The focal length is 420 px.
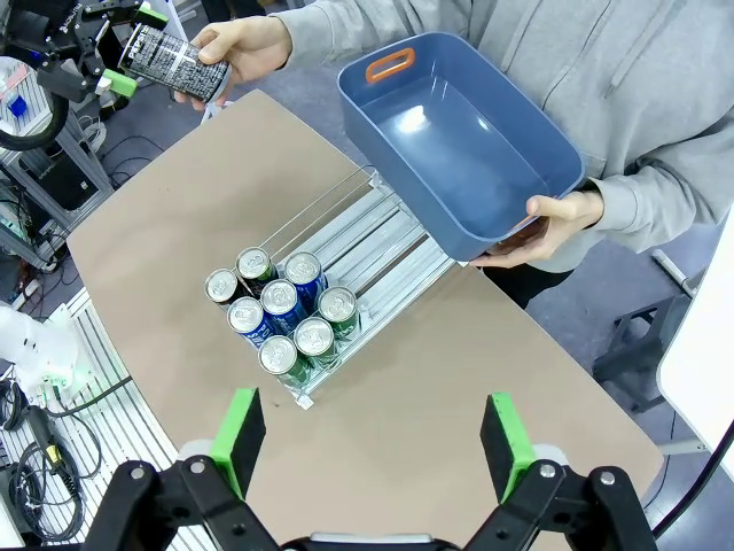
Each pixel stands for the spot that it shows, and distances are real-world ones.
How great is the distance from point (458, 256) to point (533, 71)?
281 mm

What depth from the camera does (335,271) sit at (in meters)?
0.713

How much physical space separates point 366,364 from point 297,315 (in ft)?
0.511

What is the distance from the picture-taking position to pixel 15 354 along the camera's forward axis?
625 mm

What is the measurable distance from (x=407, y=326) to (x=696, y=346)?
0.601 metres

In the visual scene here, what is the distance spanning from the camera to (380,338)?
2.202 feet

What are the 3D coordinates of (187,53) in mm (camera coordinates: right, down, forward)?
(-177, -229, 338)

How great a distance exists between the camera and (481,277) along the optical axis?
0.704 metres

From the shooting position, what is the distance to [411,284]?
0.699 meters

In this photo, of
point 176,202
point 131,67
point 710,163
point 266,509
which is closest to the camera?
point 131,67

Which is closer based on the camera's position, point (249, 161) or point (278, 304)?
point (278, 304)

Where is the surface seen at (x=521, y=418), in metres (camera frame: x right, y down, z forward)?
(0.250, 0.216, 0.611)

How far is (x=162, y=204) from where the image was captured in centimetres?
79.5

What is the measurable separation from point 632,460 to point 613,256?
54.62 inches

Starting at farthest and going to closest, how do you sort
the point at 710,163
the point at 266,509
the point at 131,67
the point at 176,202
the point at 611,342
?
the point at 611,342 → the point at 176,202 → the point at 266,509 → the point at 710,163 → the point at 131,67

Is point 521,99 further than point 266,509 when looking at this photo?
No

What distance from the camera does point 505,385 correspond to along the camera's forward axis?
24.89 inches

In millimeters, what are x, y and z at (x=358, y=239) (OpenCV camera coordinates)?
(-14, -81, 734)

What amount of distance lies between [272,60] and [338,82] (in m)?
0.086

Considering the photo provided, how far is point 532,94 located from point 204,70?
41.4 centimetres

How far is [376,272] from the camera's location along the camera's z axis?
70.9cm

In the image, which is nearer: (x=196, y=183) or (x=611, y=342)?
(x=196, y=183)

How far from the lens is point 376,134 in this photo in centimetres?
44.5
